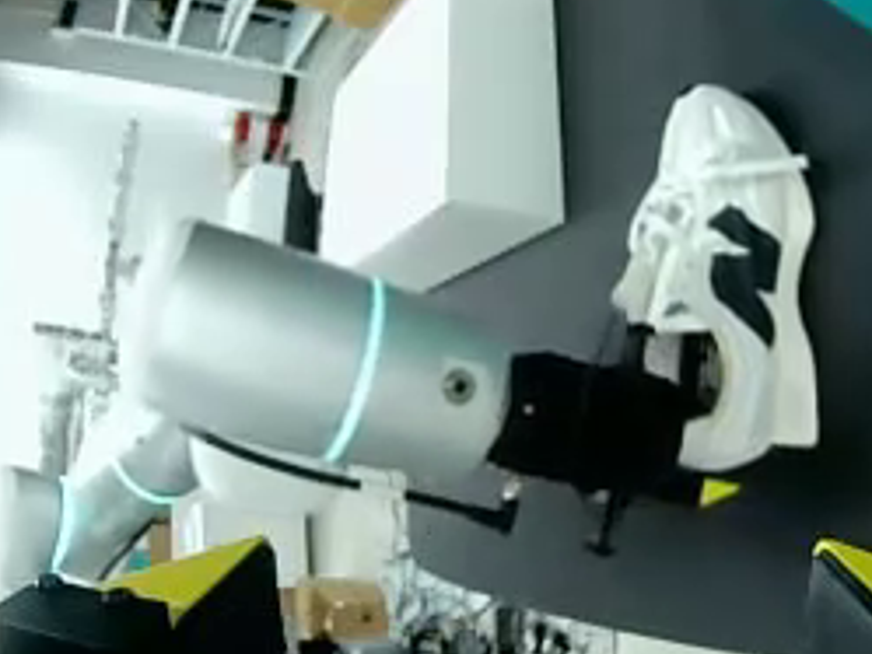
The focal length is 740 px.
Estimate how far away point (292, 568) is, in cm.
367.7
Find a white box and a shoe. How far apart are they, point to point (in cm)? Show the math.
White box: pixel (446, 183), depth ≈ 69.1 cm
Shoe: pixel (726, 218), depth ≈ 49.9 cm
Gap across the image ≈ 22.5 cm
Depth gap = 69.1 - 49.9 = 19.2 cm
Distance = sqrt(gap across the image^2 + depth gap^2) = sqrt(22.5^2 + 19.2^2) = 29.6 cm
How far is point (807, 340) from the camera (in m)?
0.50
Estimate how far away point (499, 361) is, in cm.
37.3
